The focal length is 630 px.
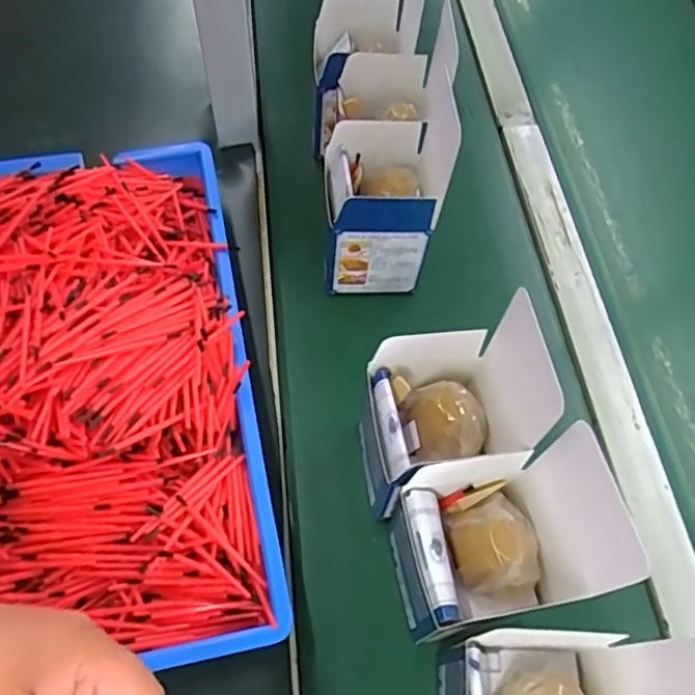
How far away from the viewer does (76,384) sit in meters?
0.417

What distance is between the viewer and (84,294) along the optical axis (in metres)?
0.452

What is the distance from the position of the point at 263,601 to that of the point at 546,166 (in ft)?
1.653

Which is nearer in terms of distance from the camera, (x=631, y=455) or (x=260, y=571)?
(x=260, y=571)

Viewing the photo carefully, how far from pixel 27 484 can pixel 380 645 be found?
256 millimetres

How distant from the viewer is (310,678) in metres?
0.422

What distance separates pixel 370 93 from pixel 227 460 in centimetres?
34.5

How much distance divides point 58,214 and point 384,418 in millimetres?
305

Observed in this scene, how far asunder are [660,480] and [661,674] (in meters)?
0.210

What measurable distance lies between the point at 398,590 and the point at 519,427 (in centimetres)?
14.1

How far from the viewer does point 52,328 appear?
431 millimetres

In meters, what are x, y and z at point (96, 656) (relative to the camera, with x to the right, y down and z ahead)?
(-0.109, 0.134, 0.276)

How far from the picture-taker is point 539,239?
60.0cm

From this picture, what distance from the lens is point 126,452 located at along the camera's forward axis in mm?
417

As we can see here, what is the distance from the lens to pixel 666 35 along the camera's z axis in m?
0.759

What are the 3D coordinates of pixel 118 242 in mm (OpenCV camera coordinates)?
(-184, -85, 510)

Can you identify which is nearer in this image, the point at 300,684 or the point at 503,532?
the point at 503,532

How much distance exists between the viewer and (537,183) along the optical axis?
0.648m

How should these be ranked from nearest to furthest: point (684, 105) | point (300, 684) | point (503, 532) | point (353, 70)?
point (503, 532) < point (300, 684) < point (353, 70) < point (684, 105)

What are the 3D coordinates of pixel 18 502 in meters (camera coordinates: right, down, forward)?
(-0.214, 0.101, 0.413)

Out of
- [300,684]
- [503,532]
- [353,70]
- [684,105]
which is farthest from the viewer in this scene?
[684,105]

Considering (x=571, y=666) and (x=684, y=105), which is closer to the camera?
(x=571, y=666)

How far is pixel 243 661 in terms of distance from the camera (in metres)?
0.420
